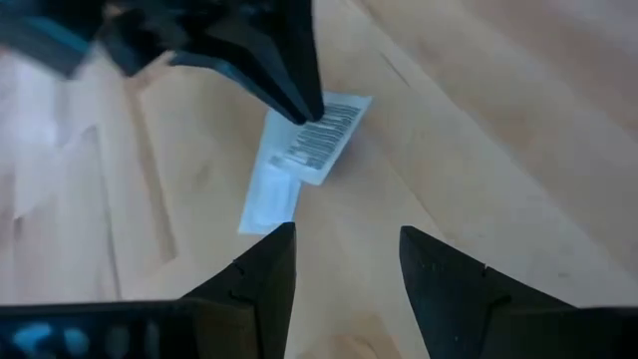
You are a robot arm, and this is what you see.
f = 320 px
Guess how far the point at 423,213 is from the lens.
6.0 inches
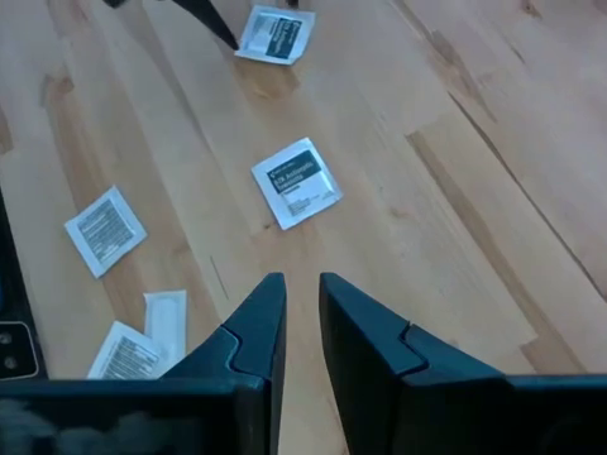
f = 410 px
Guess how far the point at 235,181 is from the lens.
12.3 inches
